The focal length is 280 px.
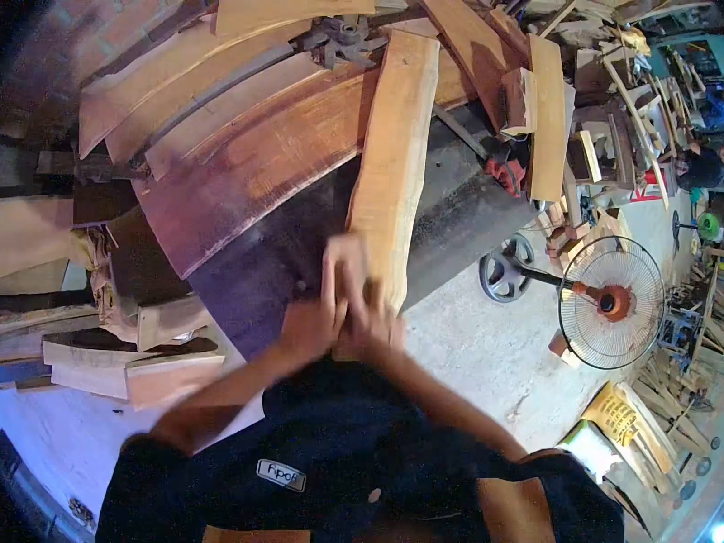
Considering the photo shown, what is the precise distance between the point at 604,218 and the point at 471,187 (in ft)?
5.57

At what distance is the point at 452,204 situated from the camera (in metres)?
0.47

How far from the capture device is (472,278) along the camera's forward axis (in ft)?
4.30

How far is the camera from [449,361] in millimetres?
1390

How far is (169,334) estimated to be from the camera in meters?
0.75

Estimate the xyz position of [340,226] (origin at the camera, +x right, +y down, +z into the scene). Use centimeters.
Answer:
(-3.6, -7.3, 45.2)

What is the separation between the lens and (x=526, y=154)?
1.473 ft

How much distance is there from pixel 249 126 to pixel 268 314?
12.30 inches

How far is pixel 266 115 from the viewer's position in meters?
0.38

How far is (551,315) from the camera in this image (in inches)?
56.96

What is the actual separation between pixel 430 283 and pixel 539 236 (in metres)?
1.25

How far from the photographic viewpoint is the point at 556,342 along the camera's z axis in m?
1.48

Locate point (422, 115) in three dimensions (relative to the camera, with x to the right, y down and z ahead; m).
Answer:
(0.097, -0.263, 0.406)

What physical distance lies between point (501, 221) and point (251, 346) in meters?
0.53

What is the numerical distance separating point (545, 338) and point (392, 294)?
1.56 m

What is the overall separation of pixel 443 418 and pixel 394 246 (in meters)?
0.28

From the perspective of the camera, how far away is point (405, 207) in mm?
438

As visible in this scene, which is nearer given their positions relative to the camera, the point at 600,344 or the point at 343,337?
the point at 343,337

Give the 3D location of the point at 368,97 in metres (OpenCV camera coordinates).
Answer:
(0.007, -0.293, 0.401)
